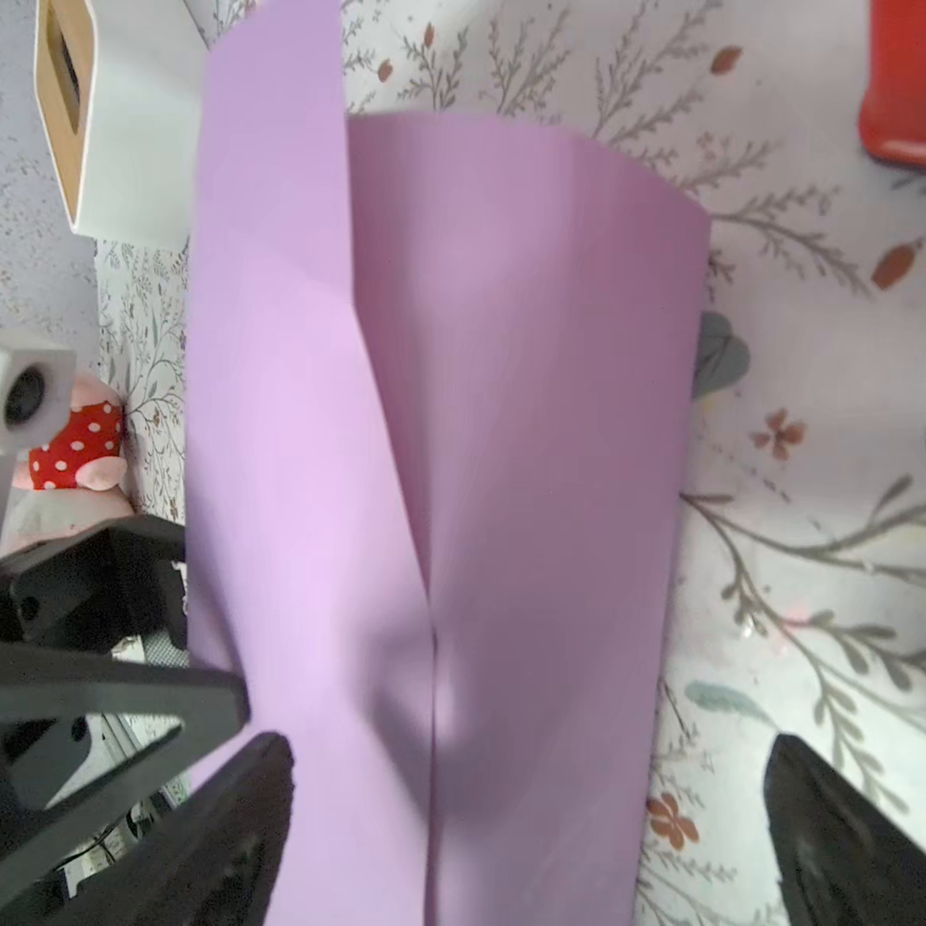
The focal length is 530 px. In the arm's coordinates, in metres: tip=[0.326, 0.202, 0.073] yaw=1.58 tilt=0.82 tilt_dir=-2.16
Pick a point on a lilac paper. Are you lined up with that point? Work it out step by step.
Lilac paper: at (447, 407)
Where the gripper would land if lowered vertically: (685, 665)
Gap right in the image ≈ -0.006 m
Gap up in the image ≈ 0.059 m
Image right, in the arm's axes = (cos(yaw), sin(yaw)) = (cos(1.58), sin(1.58)) = (-0.009, 1.000)
Image up, in the arm's axes = (-sin(yaw), cos(yaw)) = (-1.000, -0.009)
Move = gap right * image right + gap up * image up = -0.006 * (-0.009, 1.000) + 0.059 * (-1.000, -0.009) = (-0.059, -0.007) m
New position = tip + move = (0.326, 0.202) + (-0.059, -0.007) = (0.267, 0.195) m
Distance to move = sqrt((-0.059)^2 + (-0.007)^2) = 0.059 m
Lined up (within 0.02 m)? 0.059 >= 0.02, so no
